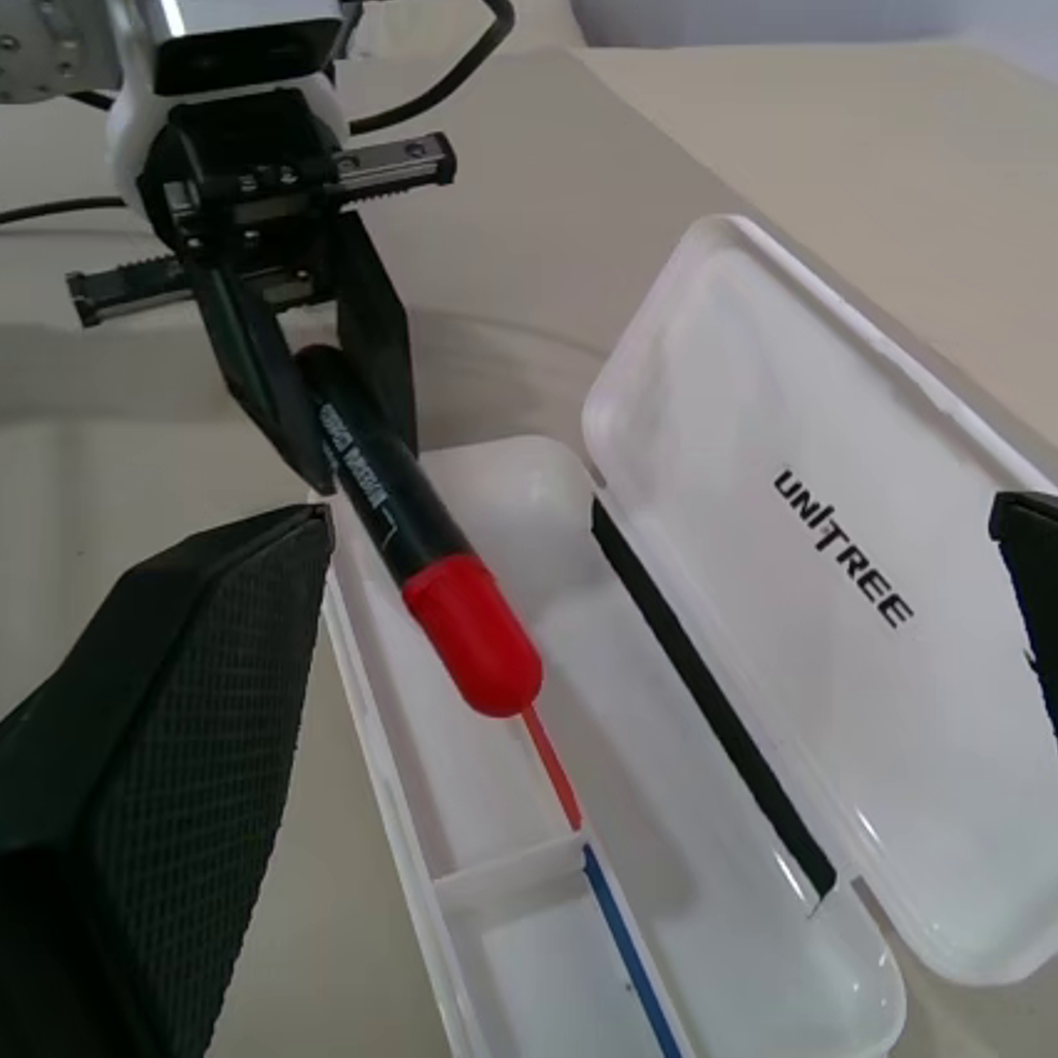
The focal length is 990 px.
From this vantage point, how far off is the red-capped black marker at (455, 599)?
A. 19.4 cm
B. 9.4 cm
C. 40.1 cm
A. 19.4 cm
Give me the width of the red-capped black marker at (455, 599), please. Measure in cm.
1.6 cm
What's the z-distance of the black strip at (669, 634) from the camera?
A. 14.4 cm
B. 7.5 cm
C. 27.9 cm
C. 27.9 cm
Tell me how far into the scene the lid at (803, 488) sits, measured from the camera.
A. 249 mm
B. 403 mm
A. 249 mm
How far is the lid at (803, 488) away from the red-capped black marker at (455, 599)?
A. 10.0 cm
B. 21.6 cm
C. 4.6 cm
A. 10.0 cm
